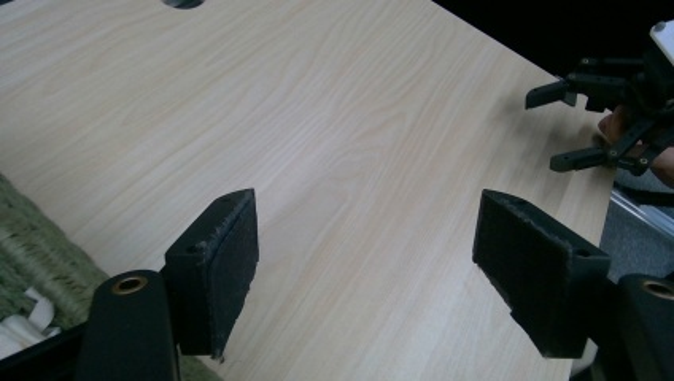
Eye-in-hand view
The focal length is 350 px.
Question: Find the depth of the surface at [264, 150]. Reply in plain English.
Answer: From where the picture was taken, the surface at [264, 150] is about 31.0 cm away.

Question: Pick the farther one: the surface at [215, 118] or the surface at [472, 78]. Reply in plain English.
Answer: Of the surface at [215, 118] and the surface at [472, 78], the one sitting further away is the surface at [472, 78].

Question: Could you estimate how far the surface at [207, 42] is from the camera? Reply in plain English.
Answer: The camera is separated from the surface at [207, 42] by 35.3 cm.

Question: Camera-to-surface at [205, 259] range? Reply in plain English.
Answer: The z-distance from the camera to the surface at [205, 259] is 6.8 cm.

